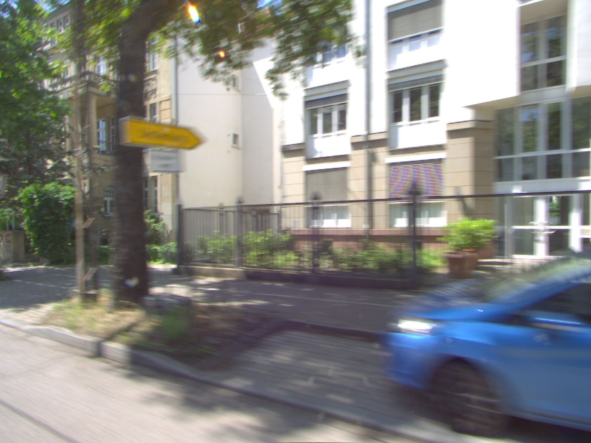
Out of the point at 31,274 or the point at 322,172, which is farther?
the point at 322,172

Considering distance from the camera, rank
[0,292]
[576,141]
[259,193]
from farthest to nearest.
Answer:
[259,193] > [576,141] > [0,292]

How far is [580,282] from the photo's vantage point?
2.44m

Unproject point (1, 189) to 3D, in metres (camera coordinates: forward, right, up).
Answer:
(12.13, -9.40, 0.97)

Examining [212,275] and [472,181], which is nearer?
[212,275]

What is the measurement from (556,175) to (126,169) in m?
12.8

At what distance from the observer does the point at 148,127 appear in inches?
209

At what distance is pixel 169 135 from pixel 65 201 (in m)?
12.2

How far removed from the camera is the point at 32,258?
17504 mm

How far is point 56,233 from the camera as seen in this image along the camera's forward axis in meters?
15.3

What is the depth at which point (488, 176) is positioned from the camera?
12.5m

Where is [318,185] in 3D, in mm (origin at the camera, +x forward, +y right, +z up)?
(15770, 1009, 1497)

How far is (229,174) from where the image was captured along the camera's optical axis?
80.7ft

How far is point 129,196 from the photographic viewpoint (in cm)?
604

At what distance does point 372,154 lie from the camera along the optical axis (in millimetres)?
14392

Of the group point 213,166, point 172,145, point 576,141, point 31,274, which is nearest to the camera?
point 172,145

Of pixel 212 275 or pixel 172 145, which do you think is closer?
pixel 172 145

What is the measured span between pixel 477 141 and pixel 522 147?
6.08 feet

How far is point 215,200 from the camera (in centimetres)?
2342

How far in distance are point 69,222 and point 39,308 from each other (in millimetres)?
9335

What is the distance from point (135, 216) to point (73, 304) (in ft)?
8.32

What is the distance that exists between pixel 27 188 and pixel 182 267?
8629 millimetres

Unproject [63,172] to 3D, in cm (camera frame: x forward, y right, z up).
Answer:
(2005, -1233, 247)
